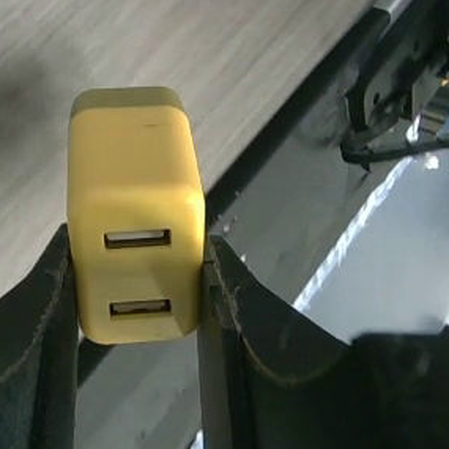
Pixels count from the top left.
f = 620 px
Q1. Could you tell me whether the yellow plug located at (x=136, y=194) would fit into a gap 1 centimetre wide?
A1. no

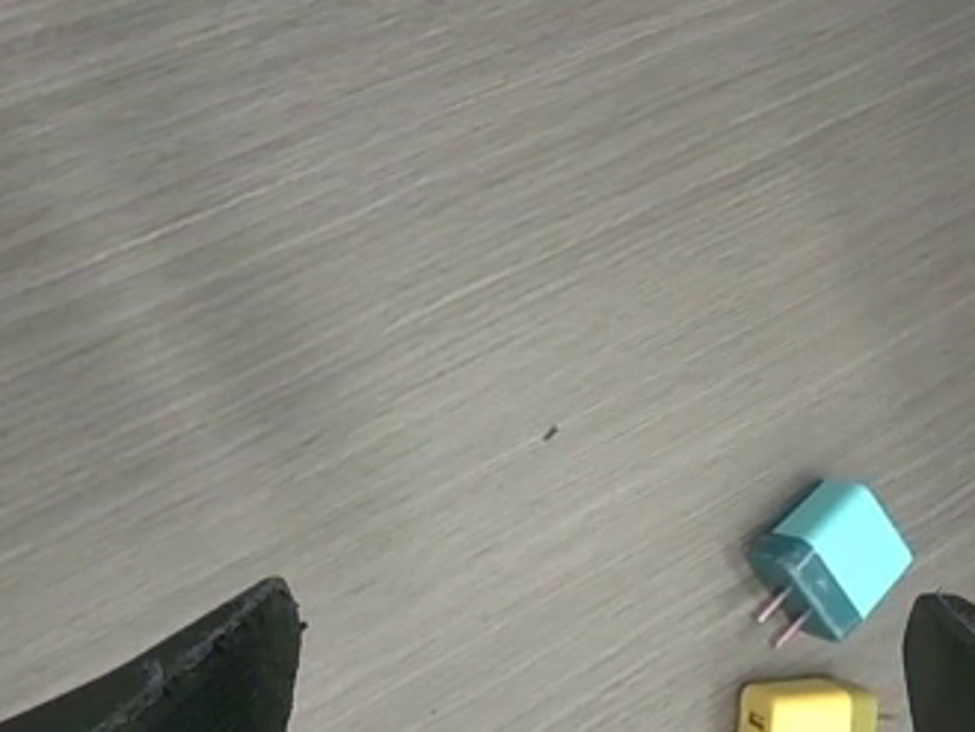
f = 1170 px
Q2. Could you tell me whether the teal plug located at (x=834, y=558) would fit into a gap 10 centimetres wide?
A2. yes

